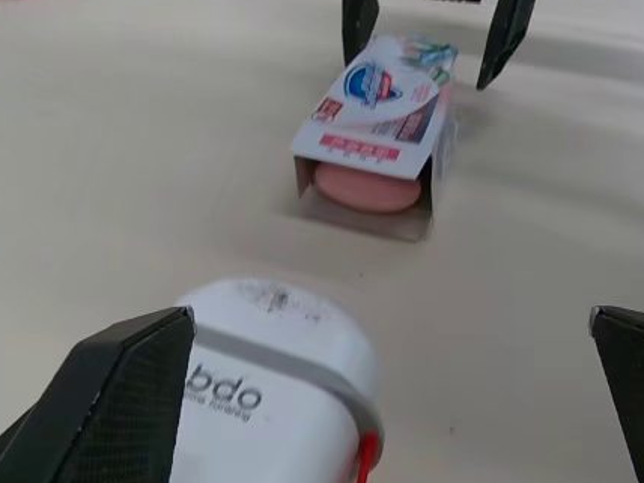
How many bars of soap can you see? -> Just one
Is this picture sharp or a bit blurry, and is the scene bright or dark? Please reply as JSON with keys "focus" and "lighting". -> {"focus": "a bit blurry", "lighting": "bright"}
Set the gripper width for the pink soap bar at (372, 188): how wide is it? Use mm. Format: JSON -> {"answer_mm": 16}
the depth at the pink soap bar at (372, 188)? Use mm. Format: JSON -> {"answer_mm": 248}
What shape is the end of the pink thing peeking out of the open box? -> A rounded oval
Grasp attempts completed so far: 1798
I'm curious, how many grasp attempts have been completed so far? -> 1798 grasp attempts
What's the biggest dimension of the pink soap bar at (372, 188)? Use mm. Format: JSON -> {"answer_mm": 43}
